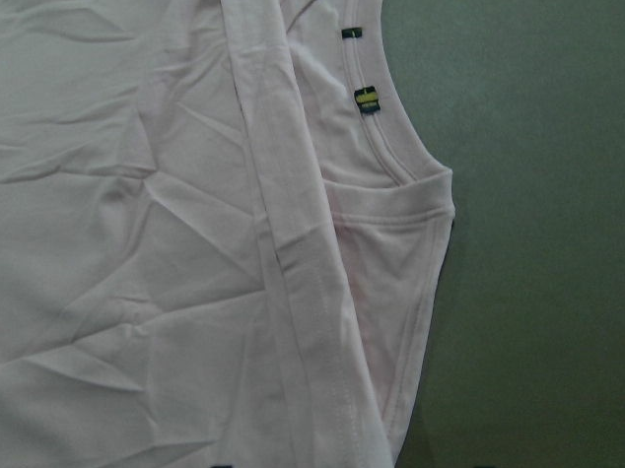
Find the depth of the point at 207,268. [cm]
Around 24 cm.

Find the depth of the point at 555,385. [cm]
It's 19 cm away.

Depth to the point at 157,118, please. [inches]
Roughly 11 in from the viewpoint.

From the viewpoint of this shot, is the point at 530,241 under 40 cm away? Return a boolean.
true

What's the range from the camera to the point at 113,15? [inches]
Approximately 13 in.

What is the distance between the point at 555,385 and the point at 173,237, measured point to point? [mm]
Around 201 mm, point to point.

